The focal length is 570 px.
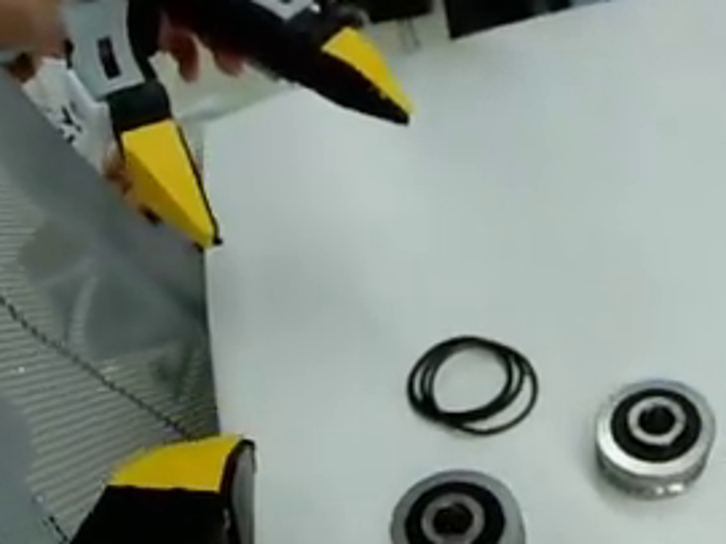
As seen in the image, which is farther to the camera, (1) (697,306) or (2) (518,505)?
(1) (697,306)

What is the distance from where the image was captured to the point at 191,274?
0.360 m

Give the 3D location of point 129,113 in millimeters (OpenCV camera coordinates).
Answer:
(-91, -55, 198)

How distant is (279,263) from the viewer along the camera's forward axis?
33.6cm

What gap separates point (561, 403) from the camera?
0.690 ft

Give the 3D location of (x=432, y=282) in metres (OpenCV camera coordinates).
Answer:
(0.035, 0.006, 0.286)

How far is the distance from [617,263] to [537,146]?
135 millimetres

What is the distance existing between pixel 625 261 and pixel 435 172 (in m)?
0.153

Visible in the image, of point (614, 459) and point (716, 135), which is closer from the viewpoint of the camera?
point (614, 459)

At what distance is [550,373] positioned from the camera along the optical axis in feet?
0.730

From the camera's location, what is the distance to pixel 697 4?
21.04 inches

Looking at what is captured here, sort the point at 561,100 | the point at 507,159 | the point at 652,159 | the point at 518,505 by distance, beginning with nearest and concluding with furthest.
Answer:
the point at 518,505
the point at 652,159
the point at 507,159
the point at 561,100

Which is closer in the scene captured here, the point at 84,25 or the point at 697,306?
the point at 84,25

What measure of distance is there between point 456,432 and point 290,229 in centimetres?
19.0

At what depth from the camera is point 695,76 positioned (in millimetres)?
390

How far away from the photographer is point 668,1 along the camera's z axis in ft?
1.832

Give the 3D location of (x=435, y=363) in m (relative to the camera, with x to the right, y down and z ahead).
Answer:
(0.030, 0.040, 0.244)

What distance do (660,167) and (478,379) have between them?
0.187 metres

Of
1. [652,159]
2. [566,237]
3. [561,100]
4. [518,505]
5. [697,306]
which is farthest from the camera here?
[561,100]

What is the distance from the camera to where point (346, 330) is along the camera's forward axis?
0.277 m

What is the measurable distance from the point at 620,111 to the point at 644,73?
0.078 metres

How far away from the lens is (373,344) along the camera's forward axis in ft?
0.869

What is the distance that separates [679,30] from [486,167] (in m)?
0.320
